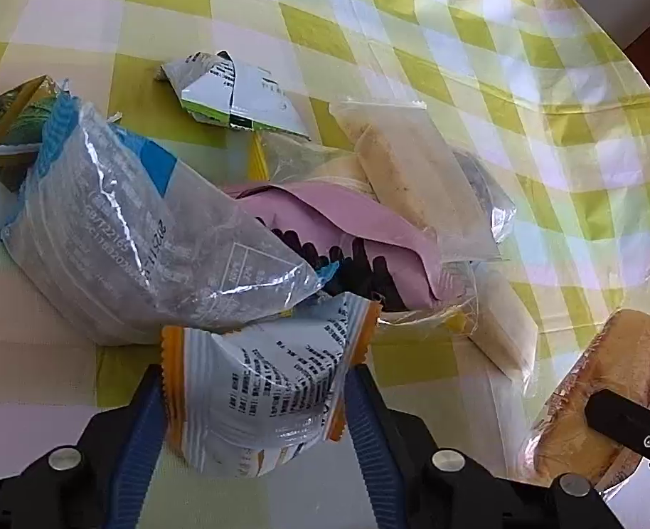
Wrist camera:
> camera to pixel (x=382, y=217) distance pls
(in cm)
The depth is 13.8 centimetres.
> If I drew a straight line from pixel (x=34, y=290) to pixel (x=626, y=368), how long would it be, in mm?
It's about 244 millimetres.
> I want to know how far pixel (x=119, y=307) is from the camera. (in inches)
I'd say 4.0 inches.
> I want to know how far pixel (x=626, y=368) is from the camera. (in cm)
Around 16.5 centimetres.
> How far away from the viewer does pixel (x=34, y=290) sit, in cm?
Its depth is about 12.0 centimetres.
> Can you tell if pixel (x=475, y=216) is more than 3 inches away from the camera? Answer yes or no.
yes
